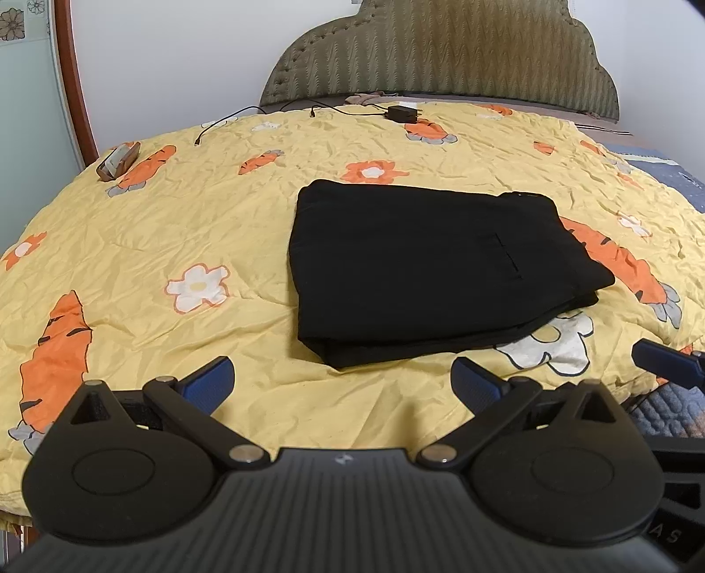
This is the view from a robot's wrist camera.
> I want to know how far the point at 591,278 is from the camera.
22.6 cm
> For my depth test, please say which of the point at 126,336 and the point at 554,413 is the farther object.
The point at 126,336
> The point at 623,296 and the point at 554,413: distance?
26.1 cm
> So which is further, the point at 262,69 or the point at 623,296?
The point at 262,69
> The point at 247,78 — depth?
102.9 cm
